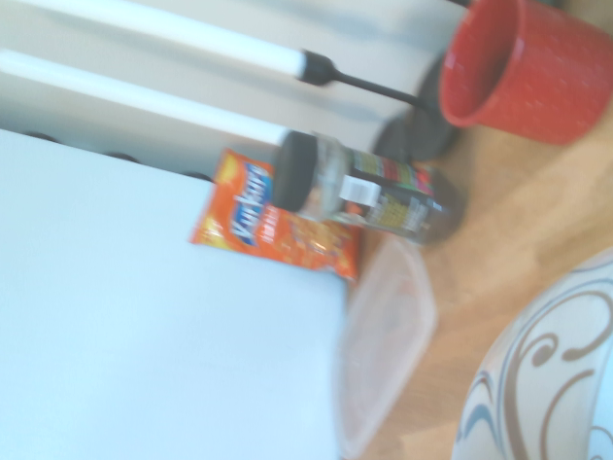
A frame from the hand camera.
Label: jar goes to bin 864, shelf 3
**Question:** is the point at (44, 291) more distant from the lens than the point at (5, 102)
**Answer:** Nope.

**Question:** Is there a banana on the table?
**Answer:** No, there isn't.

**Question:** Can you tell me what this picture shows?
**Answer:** A blurry, tilted view of a wooden surface with an orange Kurkure snack bag, a dark-lidded jar, a red cup-like container, a clear plastic lid or tray, part of a swirl-patterned plate and a large pale panel.

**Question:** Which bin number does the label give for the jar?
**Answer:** Bin 864

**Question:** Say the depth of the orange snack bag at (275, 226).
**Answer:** ~712 millimeters.

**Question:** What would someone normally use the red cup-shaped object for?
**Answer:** Holding a drink

